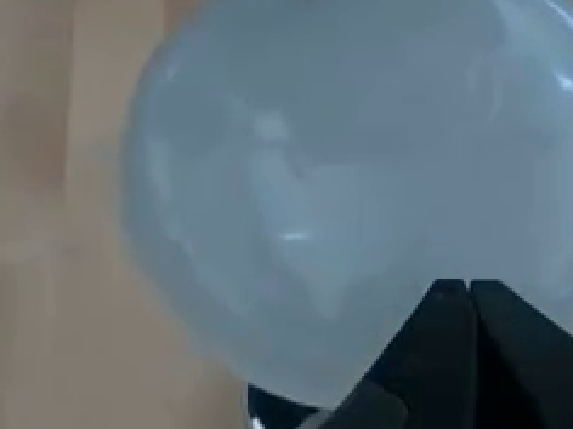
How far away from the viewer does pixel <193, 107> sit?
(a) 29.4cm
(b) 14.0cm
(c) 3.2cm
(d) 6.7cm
(b)

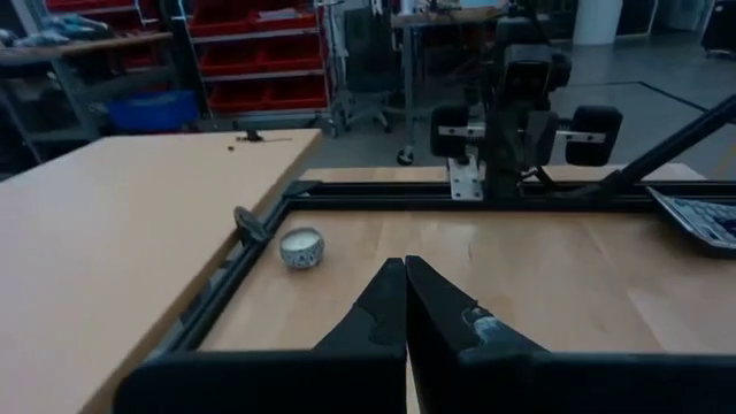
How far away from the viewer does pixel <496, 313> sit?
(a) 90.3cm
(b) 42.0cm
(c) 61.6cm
(b)

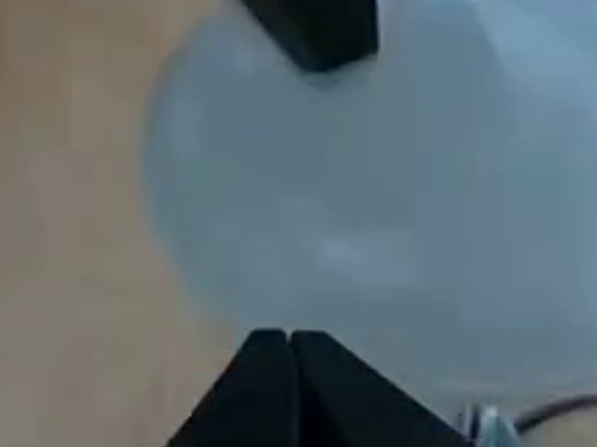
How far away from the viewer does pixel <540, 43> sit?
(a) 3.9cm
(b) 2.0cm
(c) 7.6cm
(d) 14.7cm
(d)

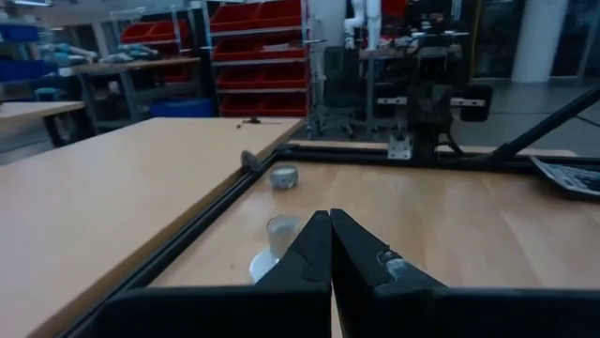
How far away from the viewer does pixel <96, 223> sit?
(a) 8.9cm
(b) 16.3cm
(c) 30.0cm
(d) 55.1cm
(d)

